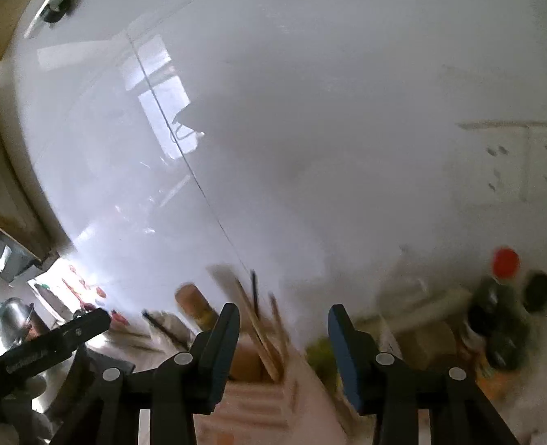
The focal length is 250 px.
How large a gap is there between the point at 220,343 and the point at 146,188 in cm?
24.9

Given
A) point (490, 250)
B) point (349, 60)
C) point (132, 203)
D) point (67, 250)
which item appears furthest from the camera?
point (67, 250)

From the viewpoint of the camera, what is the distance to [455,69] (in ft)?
0.447

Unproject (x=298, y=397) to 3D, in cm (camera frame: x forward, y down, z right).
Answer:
(16.9, 14.2, 2.0)

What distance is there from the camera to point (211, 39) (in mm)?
169

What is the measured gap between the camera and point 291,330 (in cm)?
36.1

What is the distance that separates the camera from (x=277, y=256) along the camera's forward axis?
286 millimetres

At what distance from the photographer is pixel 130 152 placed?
0.811 ft

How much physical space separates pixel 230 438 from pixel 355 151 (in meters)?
0.270

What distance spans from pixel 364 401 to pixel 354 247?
0.210m

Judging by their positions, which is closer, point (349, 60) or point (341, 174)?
point (349, 60)

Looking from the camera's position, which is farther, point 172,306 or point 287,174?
point 172,306

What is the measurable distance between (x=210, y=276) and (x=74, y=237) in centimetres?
30.3

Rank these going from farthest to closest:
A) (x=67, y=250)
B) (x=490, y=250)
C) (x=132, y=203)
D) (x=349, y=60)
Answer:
(x=67, y=250), (x=132, y=203), (x=490, y=250), (x=349, y=60)

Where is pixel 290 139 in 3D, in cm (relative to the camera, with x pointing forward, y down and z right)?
(21.0, -7.2, 1.4)

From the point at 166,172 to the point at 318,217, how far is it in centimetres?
17.0

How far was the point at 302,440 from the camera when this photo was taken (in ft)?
0.482

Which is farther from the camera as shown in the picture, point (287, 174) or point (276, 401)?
point (287, 174)

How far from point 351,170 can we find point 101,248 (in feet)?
1.346

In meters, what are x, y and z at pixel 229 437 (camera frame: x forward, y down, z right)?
(0.153, 0.180, -0.040)

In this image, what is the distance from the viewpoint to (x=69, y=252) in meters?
0.411

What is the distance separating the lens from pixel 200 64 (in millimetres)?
184

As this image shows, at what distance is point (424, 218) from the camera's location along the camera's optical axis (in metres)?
0.218
